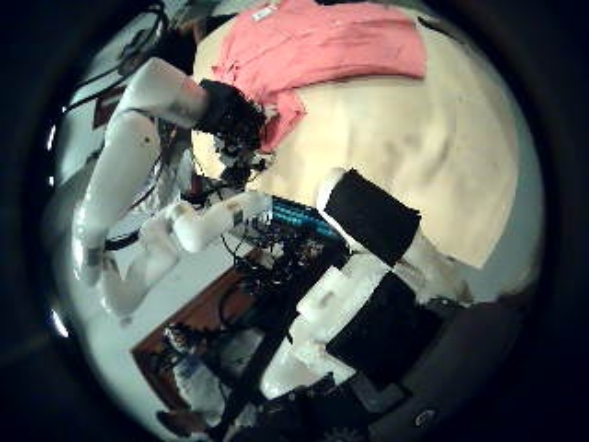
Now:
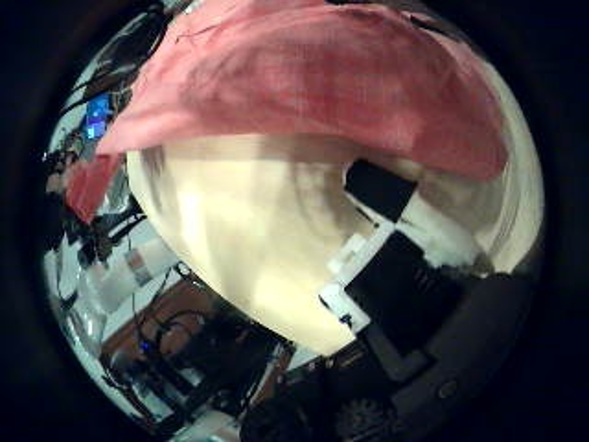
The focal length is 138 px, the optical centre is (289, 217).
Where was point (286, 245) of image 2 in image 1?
[360, 138]
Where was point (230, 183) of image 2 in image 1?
[334, 120]
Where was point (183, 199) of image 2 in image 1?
[297, 138]
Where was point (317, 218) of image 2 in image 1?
[369, 124]
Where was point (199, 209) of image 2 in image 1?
[312, 138]
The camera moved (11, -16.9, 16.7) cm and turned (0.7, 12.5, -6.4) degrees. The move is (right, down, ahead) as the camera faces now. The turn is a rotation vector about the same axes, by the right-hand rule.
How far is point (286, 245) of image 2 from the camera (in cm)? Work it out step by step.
In image 1: (360, 138)
Lens distortion: too large to triangulate
Depth ≈ 10.9 cm
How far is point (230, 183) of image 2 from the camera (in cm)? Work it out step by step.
In image 1: (334, 120)
Lens distortion: too large to triangulate
Depth ≈ 10.9 cm
